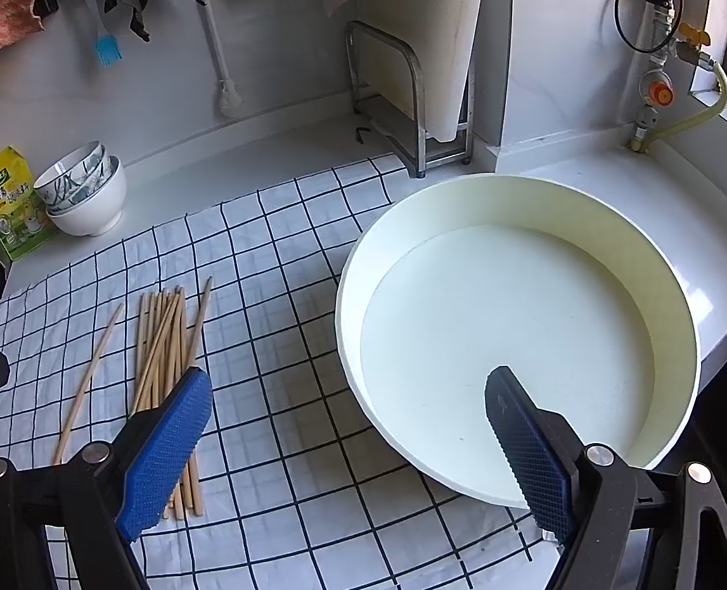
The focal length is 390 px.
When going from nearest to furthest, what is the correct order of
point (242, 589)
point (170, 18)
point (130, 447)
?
point (130, 447) → point (242, 589) → point (170, 18)

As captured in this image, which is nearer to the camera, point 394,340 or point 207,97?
point 394,340

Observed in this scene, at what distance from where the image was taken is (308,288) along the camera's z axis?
38.1 cm

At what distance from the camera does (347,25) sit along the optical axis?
46.3cm

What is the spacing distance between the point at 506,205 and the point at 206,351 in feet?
1.056

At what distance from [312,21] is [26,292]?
0.576 m

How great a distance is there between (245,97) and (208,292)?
32.8 cm

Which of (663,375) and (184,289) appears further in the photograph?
(184,289)

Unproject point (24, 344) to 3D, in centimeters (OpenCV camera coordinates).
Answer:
(-44.3, 7.1, 36.5)

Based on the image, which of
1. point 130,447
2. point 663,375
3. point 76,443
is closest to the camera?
point 130,447

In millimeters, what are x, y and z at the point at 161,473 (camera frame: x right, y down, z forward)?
(-47, 43, 76)

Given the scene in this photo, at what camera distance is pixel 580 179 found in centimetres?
45.5

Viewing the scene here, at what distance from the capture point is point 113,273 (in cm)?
41.5

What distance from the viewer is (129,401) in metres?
0.318

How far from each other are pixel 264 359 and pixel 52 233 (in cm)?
48.3

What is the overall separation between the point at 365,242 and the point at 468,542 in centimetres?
24.2

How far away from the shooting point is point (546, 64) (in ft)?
1.192

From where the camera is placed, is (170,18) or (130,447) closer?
(130,447)

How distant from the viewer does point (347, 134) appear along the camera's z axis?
0.556 meters

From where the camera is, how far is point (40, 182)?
1.294ft

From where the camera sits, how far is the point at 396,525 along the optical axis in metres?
0.243

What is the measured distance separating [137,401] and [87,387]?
8.3 centimetres

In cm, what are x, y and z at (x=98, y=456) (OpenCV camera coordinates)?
(-5.7, 3.6, 6.5)
